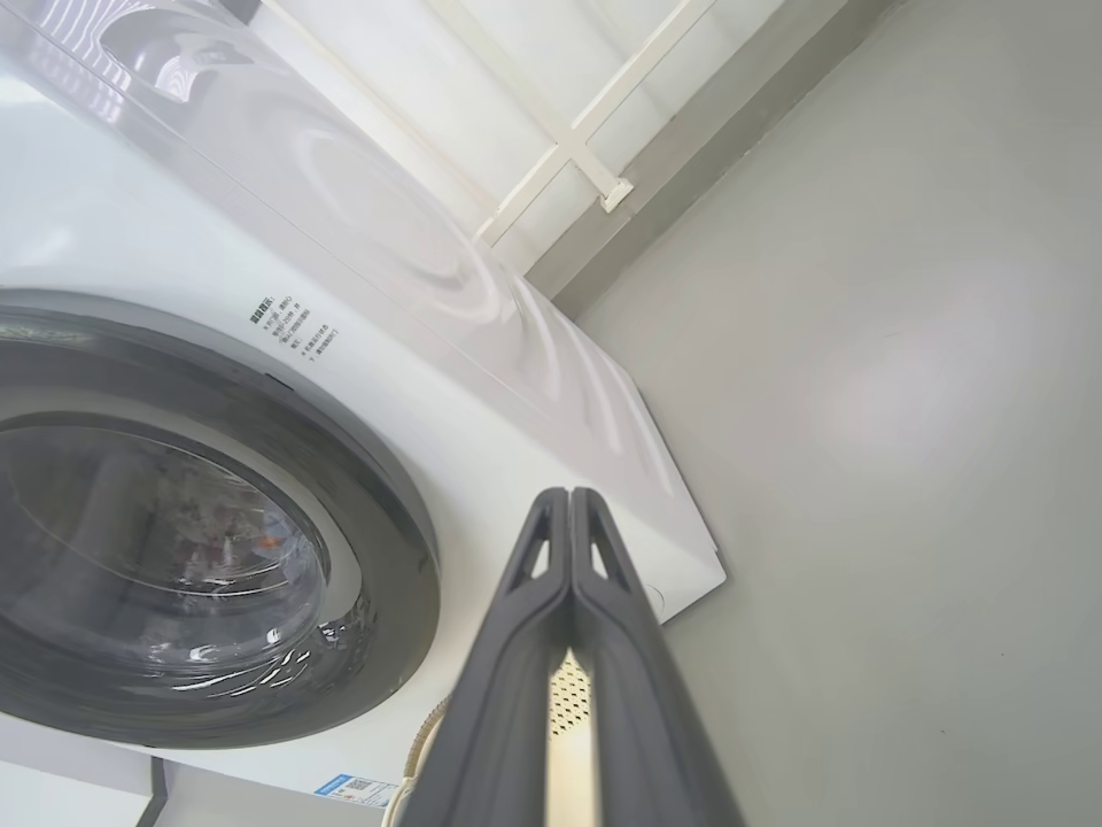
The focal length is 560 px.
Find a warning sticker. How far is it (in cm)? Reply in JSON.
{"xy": [357, 790], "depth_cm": 74.7}
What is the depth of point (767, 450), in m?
0.665
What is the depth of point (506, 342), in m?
0.555
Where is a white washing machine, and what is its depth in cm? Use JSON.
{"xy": [210, 403], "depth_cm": 35.2}
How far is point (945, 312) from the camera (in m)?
0.581
